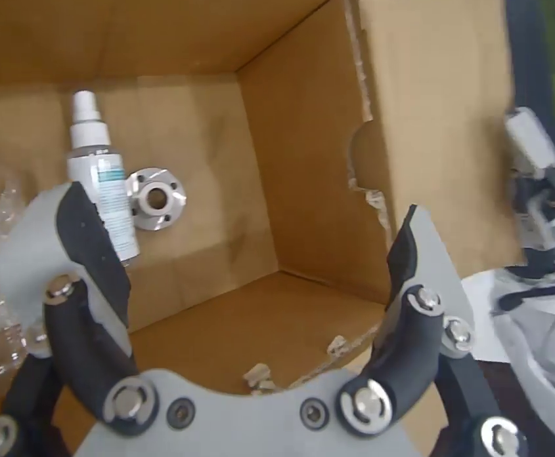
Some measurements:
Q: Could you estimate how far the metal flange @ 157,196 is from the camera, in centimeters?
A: Its depth is about 24.9 cm.
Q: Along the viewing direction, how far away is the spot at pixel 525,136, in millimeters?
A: Maybe 231 mm.
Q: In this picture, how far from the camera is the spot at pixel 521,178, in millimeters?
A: The camera is 247 mm from the spot at pixel 521,178.
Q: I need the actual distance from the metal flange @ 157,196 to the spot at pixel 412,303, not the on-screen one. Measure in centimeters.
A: Roughly 21.4 cm.
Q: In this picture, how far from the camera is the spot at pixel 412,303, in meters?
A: Estimated at 0.086 m.
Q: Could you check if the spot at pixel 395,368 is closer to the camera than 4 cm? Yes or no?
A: no
